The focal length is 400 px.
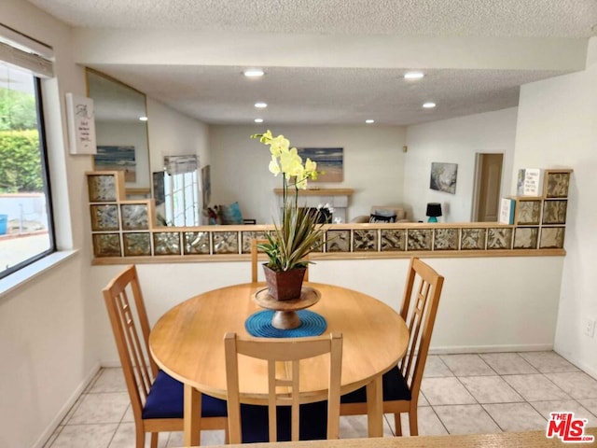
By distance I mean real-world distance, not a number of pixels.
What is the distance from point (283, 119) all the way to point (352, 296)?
484 centimetres

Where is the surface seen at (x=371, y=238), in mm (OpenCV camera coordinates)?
(514, 102, 2811)

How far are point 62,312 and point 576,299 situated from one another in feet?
10.9

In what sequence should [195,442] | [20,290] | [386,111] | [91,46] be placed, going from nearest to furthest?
[195,442], [20,290], [91,46], [386,111]

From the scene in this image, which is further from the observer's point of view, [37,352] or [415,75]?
[415,75]

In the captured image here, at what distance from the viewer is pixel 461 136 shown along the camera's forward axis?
5.66m

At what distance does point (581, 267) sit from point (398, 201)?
18.0ft

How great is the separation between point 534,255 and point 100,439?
118 inches

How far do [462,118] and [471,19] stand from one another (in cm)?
373

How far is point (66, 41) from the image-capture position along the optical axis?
227 centimetres

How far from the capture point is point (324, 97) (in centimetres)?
378

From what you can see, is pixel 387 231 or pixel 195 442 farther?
pixel 387 231

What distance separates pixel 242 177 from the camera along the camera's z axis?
7.96 m

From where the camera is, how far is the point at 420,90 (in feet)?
11.0

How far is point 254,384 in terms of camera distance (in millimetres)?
1309

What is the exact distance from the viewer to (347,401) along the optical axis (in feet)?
5.31

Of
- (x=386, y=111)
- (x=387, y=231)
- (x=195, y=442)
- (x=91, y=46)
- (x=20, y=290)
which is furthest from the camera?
(x=386, y=111)

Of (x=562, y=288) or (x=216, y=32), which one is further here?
(x=562, y=288)

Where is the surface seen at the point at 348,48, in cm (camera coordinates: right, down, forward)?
(31, -107, 245)

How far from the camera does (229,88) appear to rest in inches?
127

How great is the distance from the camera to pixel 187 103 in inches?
164

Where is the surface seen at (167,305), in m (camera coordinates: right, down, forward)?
(-0.90, 0.56, 2.74)

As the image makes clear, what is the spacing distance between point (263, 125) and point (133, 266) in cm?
600
